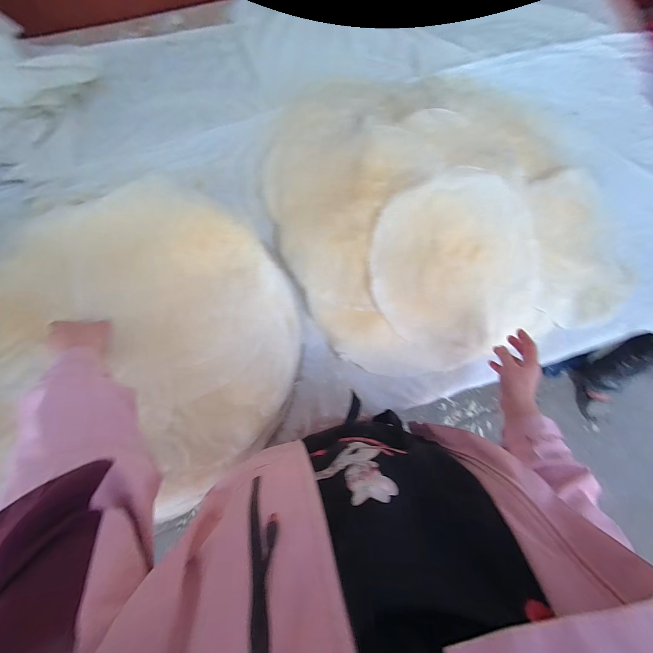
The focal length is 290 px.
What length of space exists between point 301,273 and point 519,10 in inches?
33.34

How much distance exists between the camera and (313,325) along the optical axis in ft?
1.978

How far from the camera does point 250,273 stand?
1.835 feet

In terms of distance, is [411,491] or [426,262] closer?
[411,491]

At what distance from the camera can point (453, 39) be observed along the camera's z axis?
27.97 inches

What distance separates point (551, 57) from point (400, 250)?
0.663m

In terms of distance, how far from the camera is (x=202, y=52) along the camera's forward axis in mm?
680

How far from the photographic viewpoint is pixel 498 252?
592mm

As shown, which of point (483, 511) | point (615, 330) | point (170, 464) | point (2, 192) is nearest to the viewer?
point (483, 511)

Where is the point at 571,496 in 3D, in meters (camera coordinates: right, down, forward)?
(0.293, 0.203, 0.351)

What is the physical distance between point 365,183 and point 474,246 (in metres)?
0.252

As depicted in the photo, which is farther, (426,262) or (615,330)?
(615,330)

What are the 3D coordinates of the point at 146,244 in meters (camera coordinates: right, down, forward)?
(-0.327, -0.149, 0.534)

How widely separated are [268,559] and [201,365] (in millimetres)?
407

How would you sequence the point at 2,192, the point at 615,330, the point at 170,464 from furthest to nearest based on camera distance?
the point at 615,330, the point at 2,192, the point at 170,464

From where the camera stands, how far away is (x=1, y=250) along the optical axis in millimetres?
552

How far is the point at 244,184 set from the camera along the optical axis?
2.088 feet

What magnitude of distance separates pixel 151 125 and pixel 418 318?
0.718m

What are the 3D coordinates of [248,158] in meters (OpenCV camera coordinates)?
(-0.170, -0.367, 0.645)

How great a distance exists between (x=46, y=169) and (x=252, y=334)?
53.7 cm

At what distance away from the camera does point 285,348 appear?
567 millimetres

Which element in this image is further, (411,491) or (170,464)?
(170,464)

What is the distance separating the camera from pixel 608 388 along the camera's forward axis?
1.374 meters
